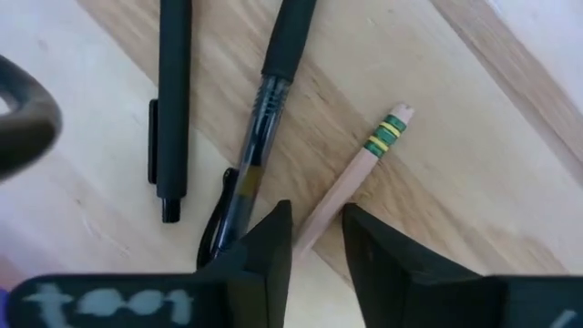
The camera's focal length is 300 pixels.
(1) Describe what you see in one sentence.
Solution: My black gripper fingers are around a pinkish pencil with green and yellow bands near its end, beside two dark pens on a light wood-grain surface, with part of a dark curved object at the left edge.
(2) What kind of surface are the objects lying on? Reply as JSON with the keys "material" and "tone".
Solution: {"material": "wood or wood-look", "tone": "light"}
(3) vertical distance from gripper axis to the pencil located at (x=354, y=178) (end-effector frame) in cm?
Solution: 2 up
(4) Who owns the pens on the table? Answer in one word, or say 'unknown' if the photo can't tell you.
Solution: Unknown
